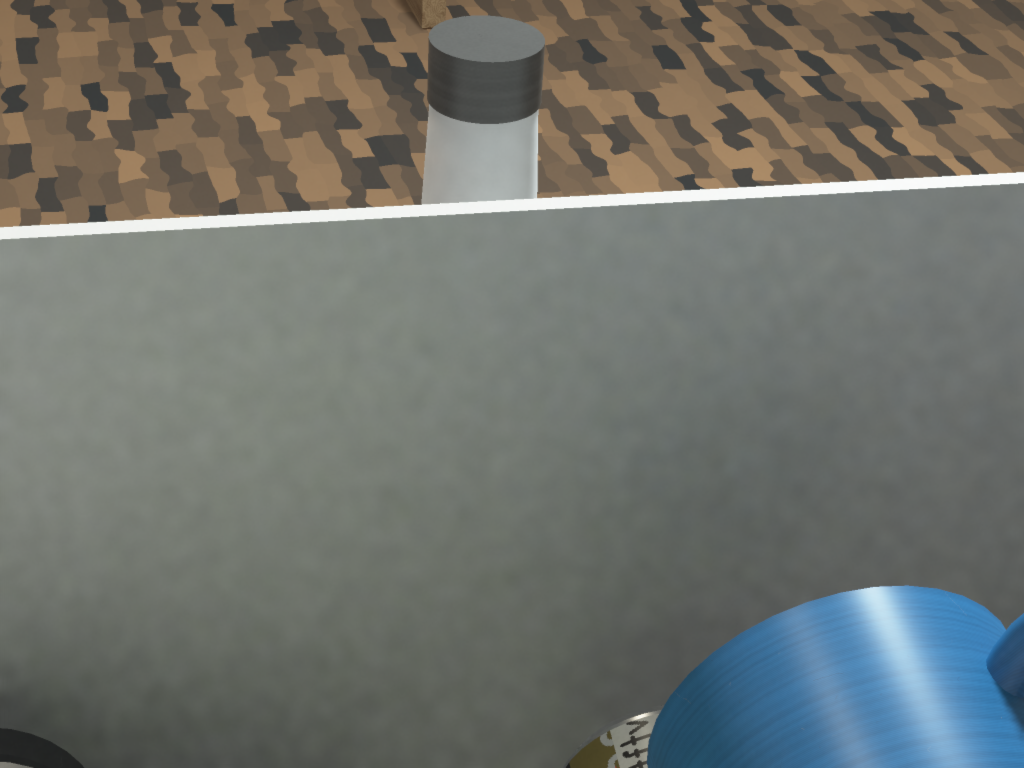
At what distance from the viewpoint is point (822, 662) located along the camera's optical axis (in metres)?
0.36

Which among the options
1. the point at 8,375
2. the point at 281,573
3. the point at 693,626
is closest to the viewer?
the point at 8,375

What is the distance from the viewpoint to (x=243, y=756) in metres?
0.49

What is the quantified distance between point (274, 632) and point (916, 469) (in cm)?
17.4

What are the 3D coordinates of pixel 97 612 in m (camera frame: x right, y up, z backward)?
(-0.103, -0.057, -0.450)

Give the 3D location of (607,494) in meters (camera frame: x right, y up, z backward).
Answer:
(0.024, -0.028, -0.463)

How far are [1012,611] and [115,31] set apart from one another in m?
2.20

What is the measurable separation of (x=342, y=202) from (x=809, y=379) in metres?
1.73

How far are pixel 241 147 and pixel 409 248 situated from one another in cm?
188.6

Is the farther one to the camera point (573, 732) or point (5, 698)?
point (573, 732)

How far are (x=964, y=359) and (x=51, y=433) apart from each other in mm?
228

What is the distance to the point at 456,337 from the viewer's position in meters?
0.43

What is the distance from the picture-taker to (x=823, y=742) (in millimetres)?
344

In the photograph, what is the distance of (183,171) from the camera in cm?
219.0

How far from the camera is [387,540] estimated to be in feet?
1.50

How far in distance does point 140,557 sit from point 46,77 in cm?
206.6

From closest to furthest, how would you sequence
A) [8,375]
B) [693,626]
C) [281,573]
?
[8,375], [281,573], [693,626]

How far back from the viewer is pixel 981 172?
2298 mm

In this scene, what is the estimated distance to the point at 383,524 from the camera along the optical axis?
453 mm

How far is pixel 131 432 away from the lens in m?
0.42

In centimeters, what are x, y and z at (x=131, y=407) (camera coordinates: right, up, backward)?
(-8.8, -0.5, -41.9)

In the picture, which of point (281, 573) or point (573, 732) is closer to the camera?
point (281, 573)
